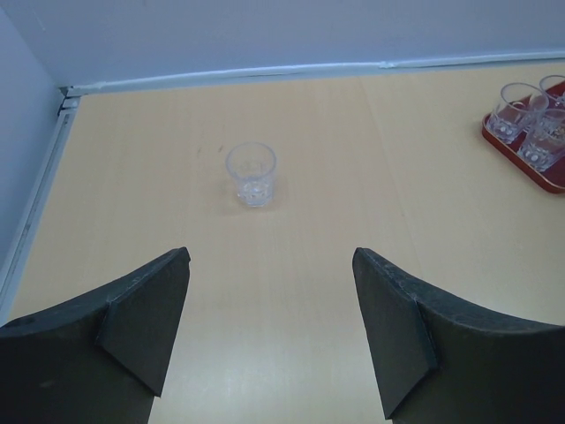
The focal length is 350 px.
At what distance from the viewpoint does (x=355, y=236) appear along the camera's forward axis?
45.3 centimetres

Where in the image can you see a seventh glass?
[252,174]

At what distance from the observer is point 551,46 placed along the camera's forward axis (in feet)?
2.16

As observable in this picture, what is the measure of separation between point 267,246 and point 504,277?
0.968 feet

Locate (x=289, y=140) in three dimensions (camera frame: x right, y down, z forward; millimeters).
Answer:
(7, -121, 543)

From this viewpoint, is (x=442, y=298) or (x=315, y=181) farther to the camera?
(x=315, y=181)

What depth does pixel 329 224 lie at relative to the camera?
0.46 meters

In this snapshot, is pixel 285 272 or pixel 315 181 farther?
pixel 315 181

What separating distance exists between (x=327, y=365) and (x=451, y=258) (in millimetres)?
207

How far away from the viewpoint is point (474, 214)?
468mm

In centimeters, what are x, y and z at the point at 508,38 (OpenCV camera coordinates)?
(41.4, -33.1, 63.4)

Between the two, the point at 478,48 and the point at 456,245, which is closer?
the point at 456,245

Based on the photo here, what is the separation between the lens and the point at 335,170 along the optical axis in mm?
511

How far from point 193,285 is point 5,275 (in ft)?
0.83

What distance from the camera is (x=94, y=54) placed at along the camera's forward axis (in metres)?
0.59

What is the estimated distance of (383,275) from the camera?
0.358 ft

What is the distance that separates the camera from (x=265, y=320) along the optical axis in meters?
0.40

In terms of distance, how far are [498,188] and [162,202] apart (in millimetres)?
477
